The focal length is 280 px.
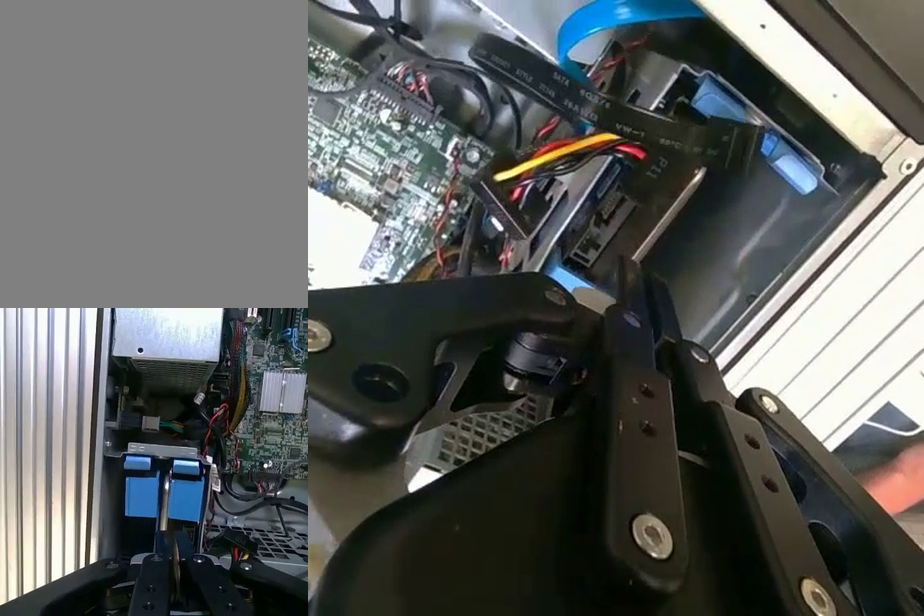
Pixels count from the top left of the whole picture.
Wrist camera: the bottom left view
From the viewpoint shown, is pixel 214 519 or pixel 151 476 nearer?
pixel 151 476

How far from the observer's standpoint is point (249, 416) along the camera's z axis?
30.1 centimetres

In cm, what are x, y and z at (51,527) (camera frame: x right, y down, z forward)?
(-13.6, 8.7, 36.4)

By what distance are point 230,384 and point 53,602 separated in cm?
21.2

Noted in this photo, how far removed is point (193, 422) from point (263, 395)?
0.079 m

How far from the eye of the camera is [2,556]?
37.3cm

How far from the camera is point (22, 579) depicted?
375 mm

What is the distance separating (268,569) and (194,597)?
31mm

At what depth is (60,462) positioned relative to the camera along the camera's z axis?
1.158 ft

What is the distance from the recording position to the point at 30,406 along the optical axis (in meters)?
0.348

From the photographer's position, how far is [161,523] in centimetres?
18.5

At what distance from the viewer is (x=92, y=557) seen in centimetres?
17.3

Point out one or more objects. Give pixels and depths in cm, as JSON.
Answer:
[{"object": "disk", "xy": [165, 496], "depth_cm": 18.3}]

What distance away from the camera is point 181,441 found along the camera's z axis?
0.836 ft

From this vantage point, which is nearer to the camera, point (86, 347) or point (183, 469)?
point (183, 469)

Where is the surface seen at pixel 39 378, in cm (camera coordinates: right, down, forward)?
(-14.3, -10.5, 34.3)

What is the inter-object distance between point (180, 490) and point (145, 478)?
0.079 feet

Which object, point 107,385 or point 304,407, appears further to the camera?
point 304,407
